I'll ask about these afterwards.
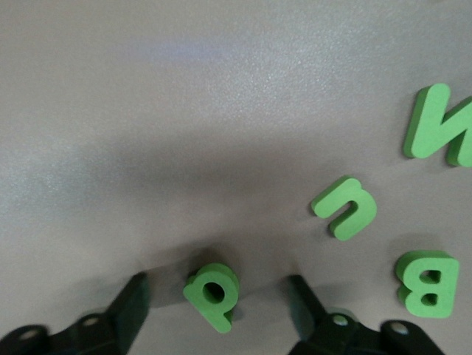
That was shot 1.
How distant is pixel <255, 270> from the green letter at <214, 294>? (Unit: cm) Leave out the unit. 2.5
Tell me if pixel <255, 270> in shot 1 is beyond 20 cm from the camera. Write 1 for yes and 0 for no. 0
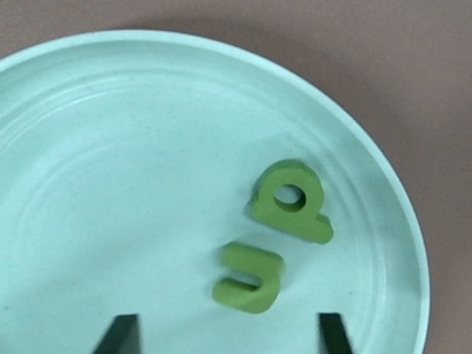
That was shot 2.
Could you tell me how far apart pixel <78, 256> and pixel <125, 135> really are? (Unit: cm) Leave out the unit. 5.4
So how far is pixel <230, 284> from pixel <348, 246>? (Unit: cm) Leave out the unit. 4.7
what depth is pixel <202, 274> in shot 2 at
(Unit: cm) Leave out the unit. 21.0
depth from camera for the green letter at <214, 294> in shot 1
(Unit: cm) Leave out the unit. 14.6
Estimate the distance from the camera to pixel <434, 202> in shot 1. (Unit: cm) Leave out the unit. 13.4
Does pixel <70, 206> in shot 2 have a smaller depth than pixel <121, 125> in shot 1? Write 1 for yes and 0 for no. 0
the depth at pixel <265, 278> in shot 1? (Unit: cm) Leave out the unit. 14.5
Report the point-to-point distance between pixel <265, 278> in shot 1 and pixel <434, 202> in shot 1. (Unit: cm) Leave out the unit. 8.9
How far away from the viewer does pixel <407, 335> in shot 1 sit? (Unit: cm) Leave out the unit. 9.6
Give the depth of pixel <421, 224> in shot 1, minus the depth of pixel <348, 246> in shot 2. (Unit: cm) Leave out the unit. -6.4
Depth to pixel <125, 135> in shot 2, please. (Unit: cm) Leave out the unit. 19.4
